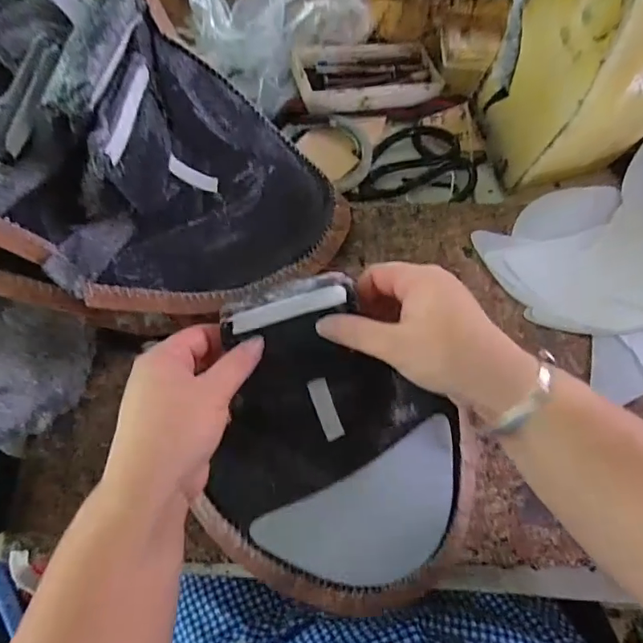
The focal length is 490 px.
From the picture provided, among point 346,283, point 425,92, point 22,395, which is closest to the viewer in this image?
point 346,283

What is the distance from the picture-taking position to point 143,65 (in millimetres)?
340

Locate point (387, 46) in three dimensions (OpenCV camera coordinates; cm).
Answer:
(7.1, -29.3, 53.7)

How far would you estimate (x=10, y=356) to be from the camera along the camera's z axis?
0.354 meters

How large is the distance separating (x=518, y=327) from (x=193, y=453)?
272 mm

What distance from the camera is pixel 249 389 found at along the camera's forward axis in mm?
321

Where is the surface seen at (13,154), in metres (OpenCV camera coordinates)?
(-0.187, -0.101, 0.306)

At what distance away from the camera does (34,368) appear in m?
0.358

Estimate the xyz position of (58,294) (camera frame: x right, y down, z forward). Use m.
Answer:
(-0.181, -0.018, 0.343)

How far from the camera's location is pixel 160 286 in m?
0.365

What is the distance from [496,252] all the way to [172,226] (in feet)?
0.875

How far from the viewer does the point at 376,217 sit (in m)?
0.444

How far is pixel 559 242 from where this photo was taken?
425mm

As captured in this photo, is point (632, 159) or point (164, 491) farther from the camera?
point (632, 159)

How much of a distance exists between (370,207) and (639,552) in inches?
12.64

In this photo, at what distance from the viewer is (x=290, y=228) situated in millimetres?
416

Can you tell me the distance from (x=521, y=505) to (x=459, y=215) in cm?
25.0

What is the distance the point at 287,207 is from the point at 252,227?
38 millimetres

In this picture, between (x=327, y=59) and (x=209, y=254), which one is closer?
(x=209, y=254)

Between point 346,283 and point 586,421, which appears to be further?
point 346,283

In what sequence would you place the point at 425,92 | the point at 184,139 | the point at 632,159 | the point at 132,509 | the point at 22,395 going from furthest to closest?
the point at 425,92 > the point at 632,159 > the point at 184,139 > the point at 22,395 > the point at 132,509

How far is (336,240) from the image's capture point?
41.7cm

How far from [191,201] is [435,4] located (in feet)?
1.111
